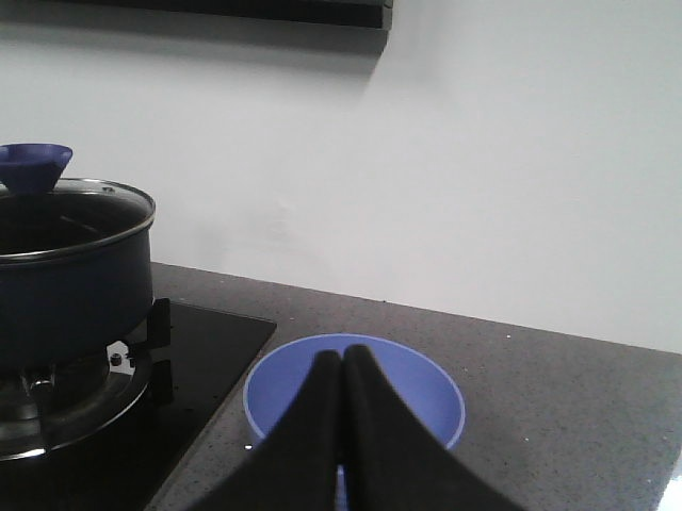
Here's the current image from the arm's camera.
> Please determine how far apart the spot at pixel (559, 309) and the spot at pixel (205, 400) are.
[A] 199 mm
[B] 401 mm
B
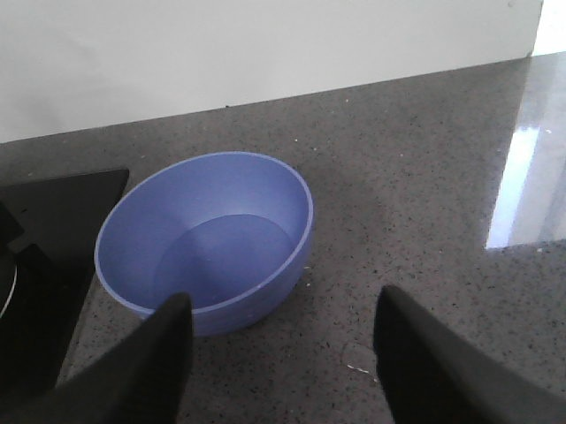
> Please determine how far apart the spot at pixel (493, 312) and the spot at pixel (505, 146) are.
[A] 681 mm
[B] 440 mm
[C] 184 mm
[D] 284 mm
C
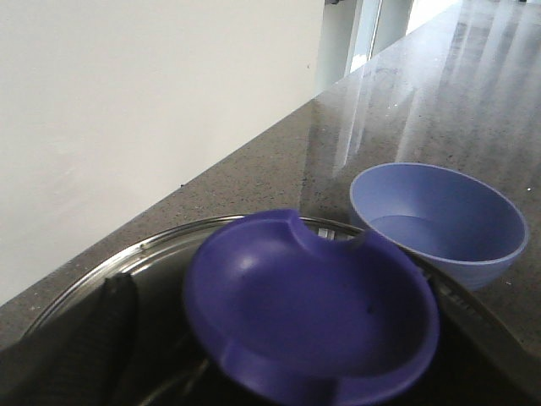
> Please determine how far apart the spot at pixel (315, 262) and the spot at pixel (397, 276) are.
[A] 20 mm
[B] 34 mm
A
